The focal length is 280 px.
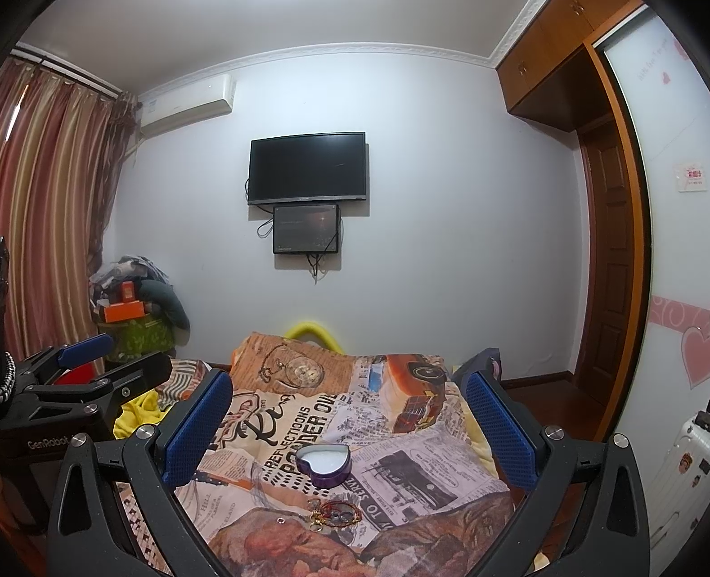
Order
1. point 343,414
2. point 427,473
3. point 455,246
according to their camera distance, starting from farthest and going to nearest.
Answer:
point 455,246, point 343,414, point 427,473

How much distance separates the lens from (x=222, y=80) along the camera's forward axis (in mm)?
1395

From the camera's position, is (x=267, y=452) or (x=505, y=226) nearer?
(x=267, y=452)

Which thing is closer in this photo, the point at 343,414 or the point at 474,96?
the point at 343,414

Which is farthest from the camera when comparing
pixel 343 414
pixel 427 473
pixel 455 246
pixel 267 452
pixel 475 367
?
pixel 455 246

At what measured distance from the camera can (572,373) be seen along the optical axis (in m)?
1.681

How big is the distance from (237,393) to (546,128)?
2559 millimetres

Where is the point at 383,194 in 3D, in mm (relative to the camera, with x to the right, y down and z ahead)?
(175, -572, 1620)

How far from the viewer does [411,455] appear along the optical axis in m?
0.452

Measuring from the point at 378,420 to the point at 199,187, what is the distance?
1837 millimetres

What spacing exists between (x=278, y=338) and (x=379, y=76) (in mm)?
1805

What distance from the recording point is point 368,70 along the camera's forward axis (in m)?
1.515

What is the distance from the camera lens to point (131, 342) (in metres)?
1.279

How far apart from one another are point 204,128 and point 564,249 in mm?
2804

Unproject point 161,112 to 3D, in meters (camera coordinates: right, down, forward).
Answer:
(-1.475, -1.382, 1.432)

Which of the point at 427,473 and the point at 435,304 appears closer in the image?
the point at 427,473

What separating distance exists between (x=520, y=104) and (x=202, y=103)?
220.4 centimetres

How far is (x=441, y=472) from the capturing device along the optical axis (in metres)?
0.393

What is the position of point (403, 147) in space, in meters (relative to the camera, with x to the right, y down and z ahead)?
(0.310, -0.888, 1.583)

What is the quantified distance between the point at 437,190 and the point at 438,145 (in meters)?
0.317

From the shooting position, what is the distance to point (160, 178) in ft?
5.319

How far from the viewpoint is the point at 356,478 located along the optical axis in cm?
39.6

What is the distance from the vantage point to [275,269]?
1684mm
